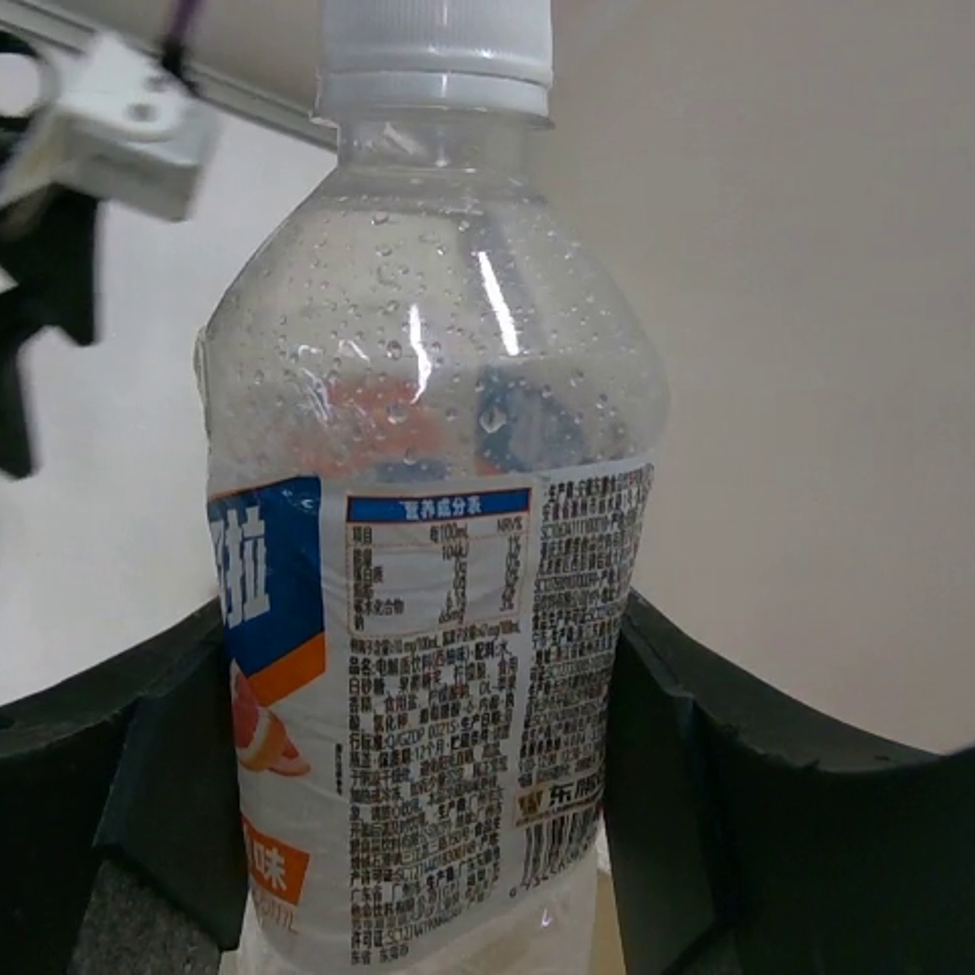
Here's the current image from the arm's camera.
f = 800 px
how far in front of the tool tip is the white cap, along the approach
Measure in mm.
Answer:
About 16 mm, forward only.
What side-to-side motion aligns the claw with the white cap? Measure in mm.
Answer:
Best guess: 3 mm left.
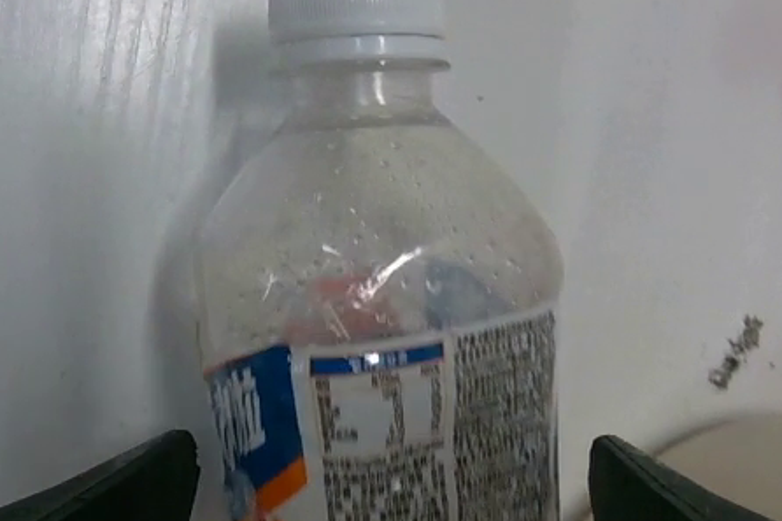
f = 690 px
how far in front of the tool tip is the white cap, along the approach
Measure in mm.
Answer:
About 29 mm, forward only.
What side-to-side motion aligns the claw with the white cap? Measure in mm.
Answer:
Best guess: 6 mm left.
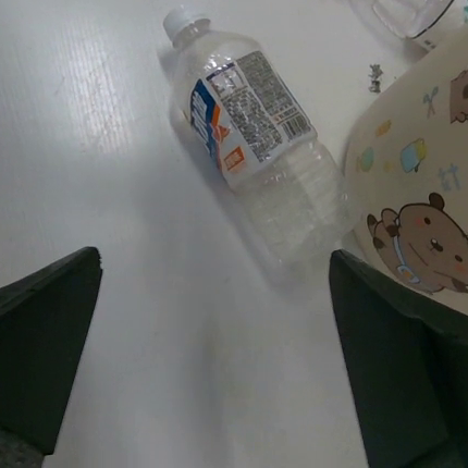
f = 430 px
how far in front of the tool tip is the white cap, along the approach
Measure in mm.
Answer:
About 210 mm, forward only.
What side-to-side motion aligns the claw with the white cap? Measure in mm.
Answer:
Best guess: 27 mm left.
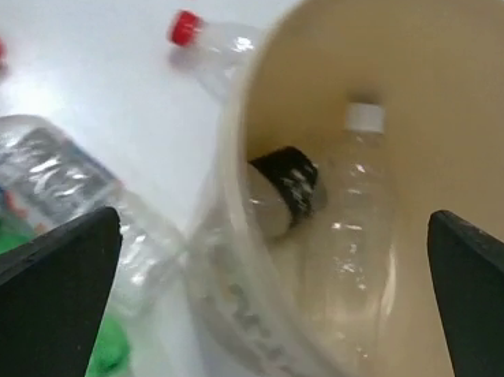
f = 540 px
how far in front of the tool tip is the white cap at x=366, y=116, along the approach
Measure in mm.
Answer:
About 204 mm, forward only.
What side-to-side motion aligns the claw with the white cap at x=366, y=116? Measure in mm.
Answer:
Best guess: 61 mm right.
